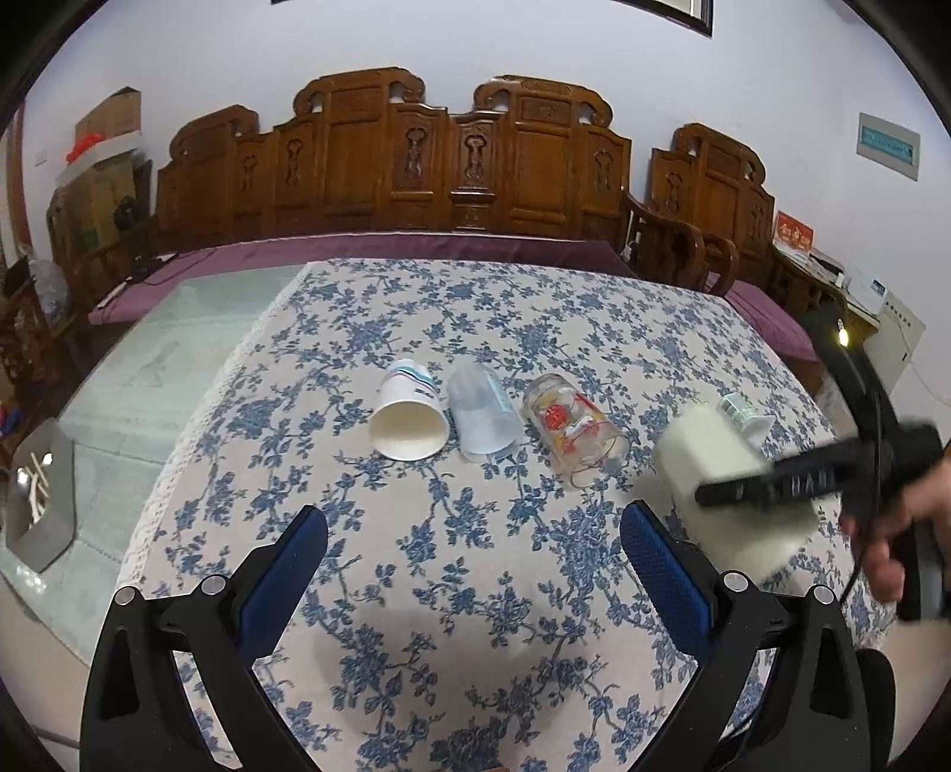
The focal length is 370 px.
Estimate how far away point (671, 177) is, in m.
1.116
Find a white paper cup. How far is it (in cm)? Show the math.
Position in the image: (408, 421)
Opposite edges: (369, 422), (438, 400)
Apparent size = sqrt((438 - 369)**2 + (422 - 400)**2) = 72 px
True size ~ 6.3 cm
Distance from the camera = focal length * true size / apparent size = 370 * 6.3 / 72 = 32.4 cm
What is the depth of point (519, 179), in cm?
115.4
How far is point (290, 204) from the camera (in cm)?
116.1
